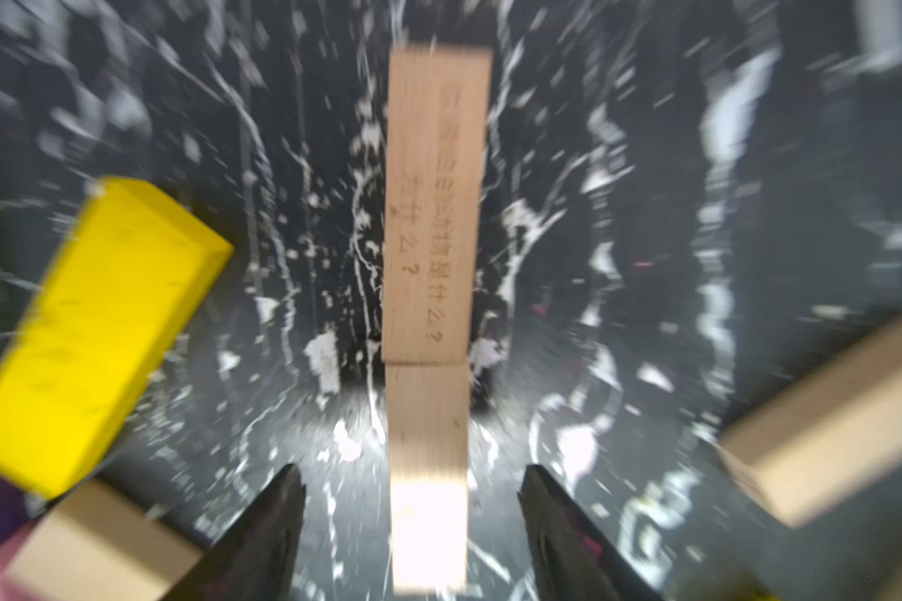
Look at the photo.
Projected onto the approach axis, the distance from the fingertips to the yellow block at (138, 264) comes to 0.020 m.
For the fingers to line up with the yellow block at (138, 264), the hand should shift 0.073 m to the left.
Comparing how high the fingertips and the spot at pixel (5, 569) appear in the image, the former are higher.
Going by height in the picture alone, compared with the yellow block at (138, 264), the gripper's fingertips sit lower.
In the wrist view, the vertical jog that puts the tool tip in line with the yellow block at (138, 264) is 0.055 m up.
